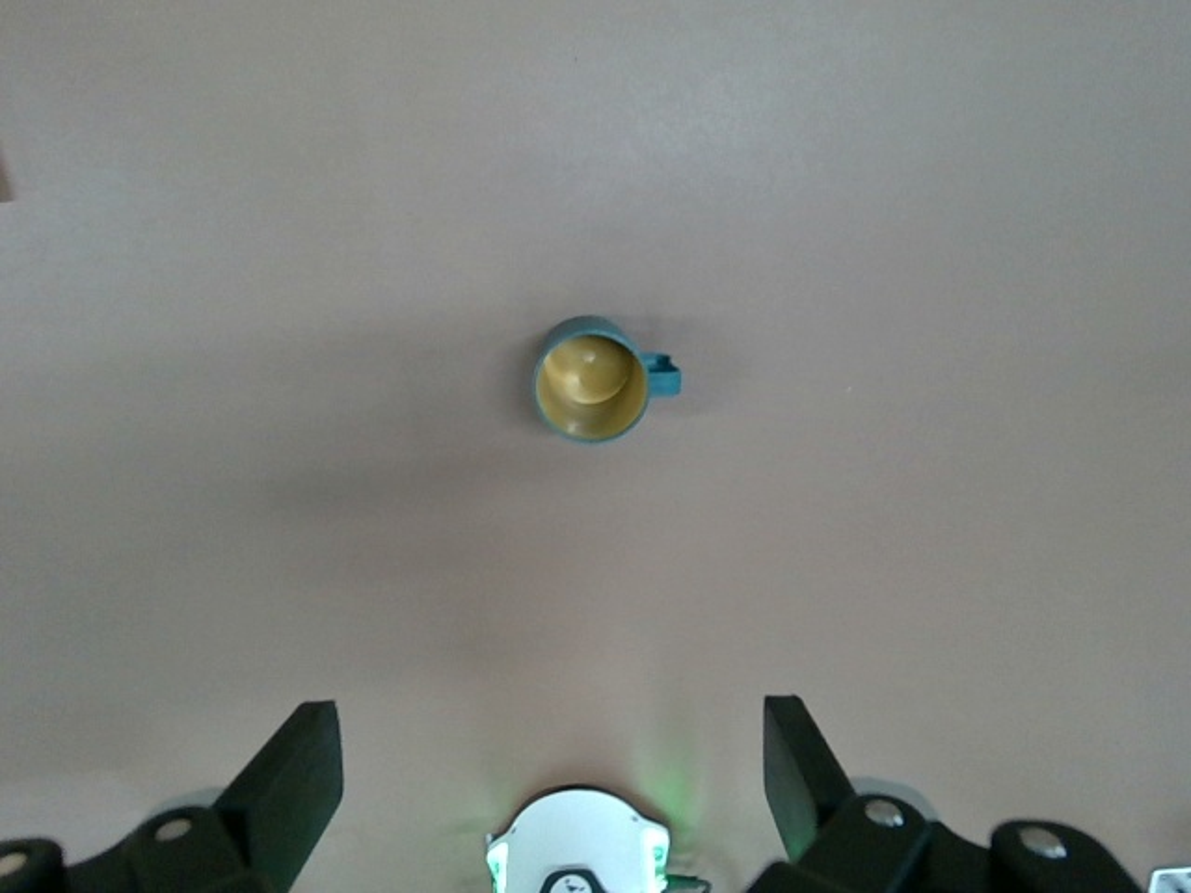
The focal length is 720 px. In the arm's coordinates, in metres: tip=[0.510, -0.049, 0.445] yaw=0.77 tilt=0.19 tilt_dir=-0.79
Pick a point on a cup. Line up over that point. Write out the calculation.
Cup: pixel (598, 382)
Going straight down, the gripper lands at: (578, 360)
Error right in the image ≈ 0.015 m
Error up in the image ≈ -0.017 m
Image right, in the arm's axes = (cos(yaw), sin(yaw)) = (cos(0.77), sin(0.77)) = (0.718, 0.696)
Image up, in the arm's axes = (-sin(yaw), cos(yaw)) = (-0.696, 0.718)
Move = error right · image right + error up · image up = 0.015 · (0.718, 0.696) + (-0.017) · (-0.696, 0.718) = (0.023, -0.002) m
Goal = tip + move = (0.510, -0.049) + (0.023, -0.002) = (0.533, -0.051) m
Length of the move = √(0.023² + (-0.002)²) = 0.023 m
Lined up before moving (within 0.02 m)? 0.023 ≥ 0.02, so no
